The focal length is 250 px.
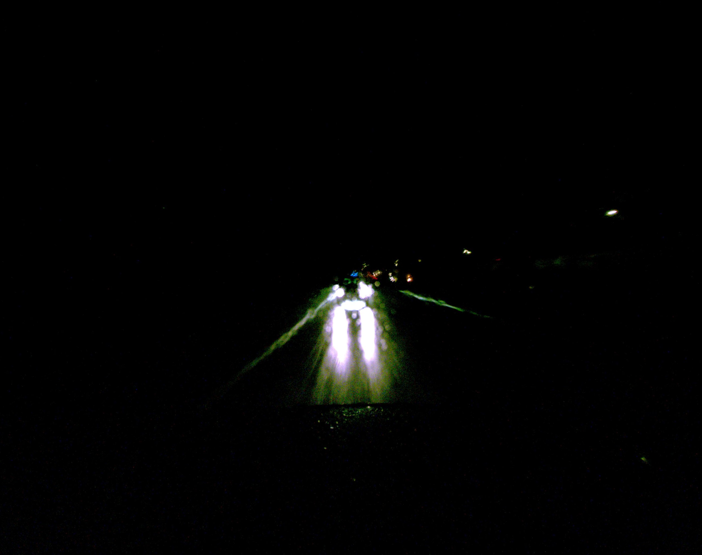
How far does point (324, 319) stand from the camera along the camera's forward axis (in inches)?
386

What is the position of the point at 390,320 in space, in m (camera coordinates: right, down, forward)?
(1.41, 1.52, 9.23)

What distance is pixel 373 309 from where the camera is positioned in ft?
41.1

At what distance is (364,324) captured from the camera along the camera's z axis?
8880mm

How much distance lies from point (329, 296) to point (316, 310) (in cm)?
747

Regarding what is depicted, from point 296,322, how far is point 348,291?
485 cm

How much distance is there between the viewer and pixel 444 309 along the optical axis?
12.1 metres

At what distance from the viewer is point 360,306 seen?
1294 centimetres

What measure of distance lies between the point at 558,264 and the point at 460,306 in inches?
575

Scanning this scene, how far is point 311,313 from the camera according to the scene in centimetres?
1095

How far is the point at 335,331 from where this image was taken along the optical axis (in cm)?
767

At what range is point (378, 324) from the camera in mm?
8706

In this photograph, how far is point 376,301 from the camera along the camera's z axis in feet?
53.9

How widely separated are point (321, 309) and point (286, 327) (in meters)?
5.28

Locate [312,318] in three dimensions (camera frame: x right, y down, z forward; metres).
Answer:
(-1.61, 1.57, 10.02)

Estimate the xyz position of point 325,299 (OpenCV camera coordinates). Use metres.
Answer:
(-1.86, 1.29, 17.03)
